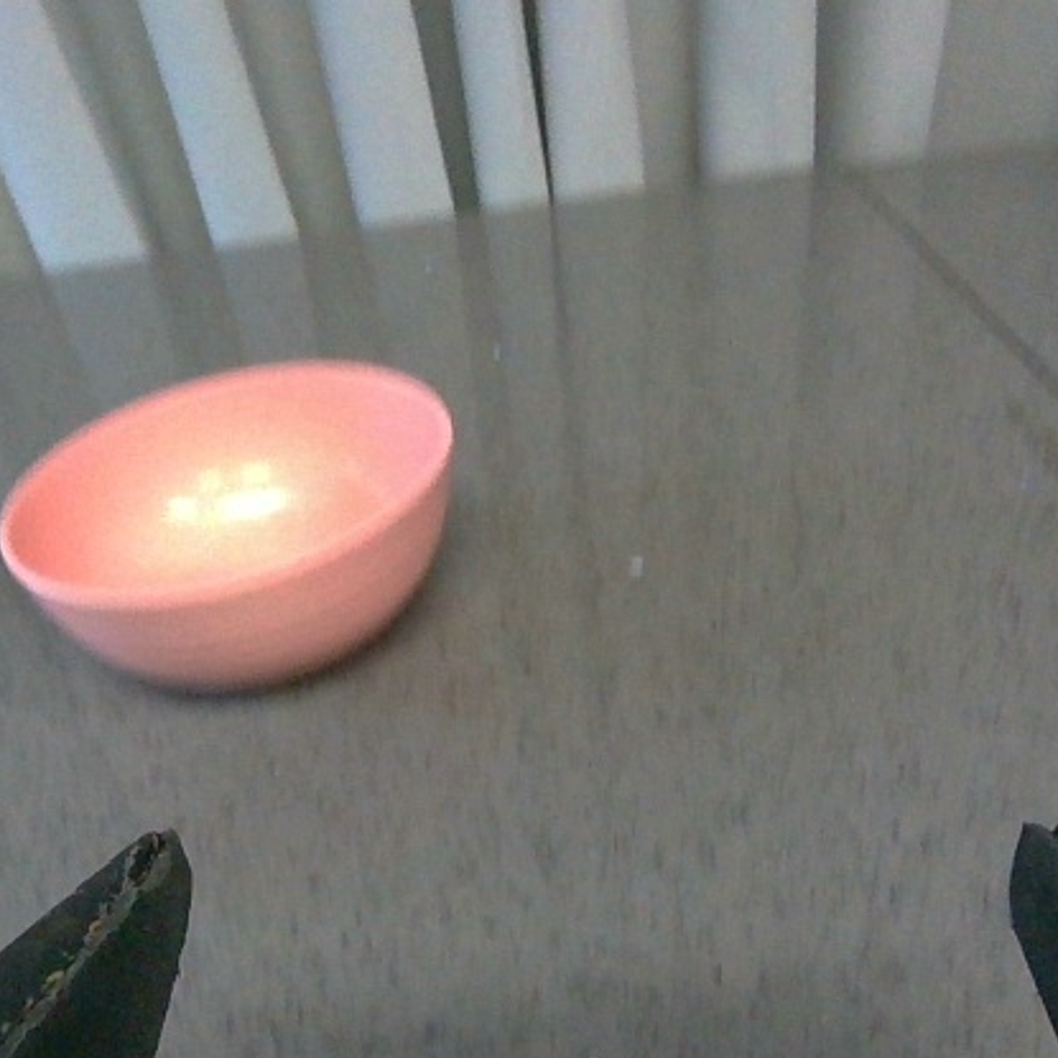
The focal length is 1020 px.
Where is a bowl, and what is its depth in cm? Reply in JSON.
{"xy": [228, 518], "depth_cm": 36.7}
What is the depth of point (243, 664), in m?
0.277
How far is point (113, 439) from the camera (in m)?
0.342
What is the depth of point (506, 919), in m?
0.231
